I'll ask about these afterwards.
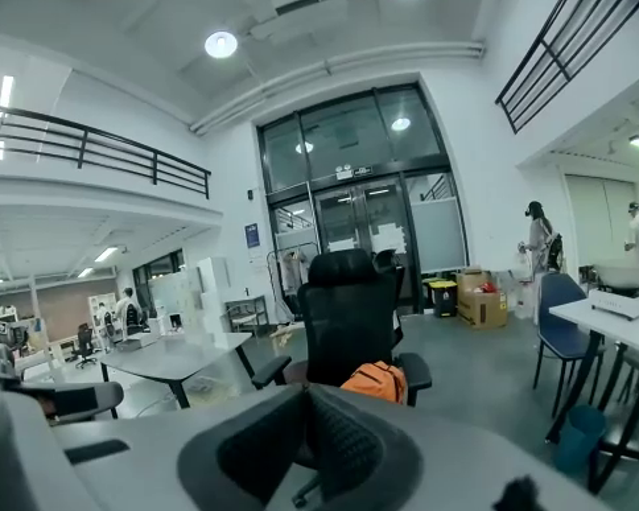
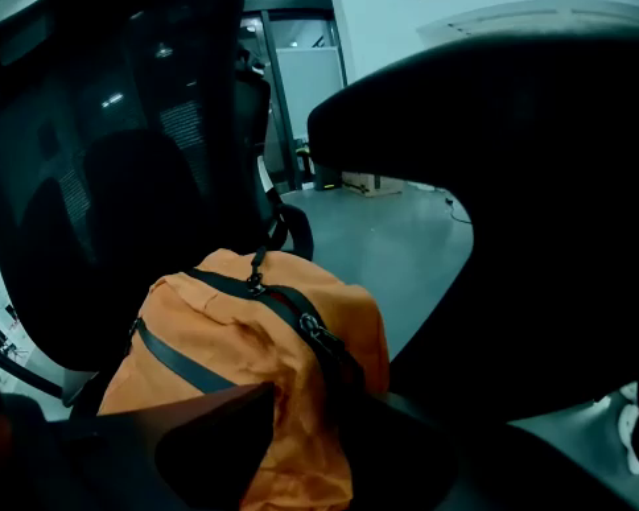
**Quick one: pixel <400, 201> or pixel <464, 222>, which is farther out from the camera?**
pixel <400, 201>

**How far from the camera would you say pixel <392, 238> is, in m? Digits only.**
1.42

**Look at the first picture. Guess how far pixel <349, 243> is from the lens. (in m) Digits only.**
3.64

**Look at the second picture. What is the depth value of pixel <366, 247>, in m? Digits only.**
1.36

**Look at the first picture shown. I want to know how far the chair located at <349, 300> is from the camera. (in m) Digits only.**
0.99

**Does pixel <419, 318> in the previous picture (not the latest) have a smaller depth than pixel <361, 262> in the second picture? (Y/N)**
N

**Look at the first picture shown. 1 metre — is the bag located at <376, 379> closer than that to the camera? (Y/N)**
Y

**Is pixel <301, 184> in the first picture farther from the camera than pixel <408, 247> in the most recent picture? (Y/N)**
Y

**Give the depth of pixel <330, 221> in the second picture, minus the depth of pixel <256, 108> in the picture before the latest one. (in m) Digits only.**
-1.97

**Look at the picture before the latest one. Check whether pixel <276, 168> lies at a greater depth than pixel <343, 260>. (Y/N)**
Y

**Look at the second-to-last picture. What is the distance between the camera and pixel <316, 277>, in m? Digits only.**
1.04

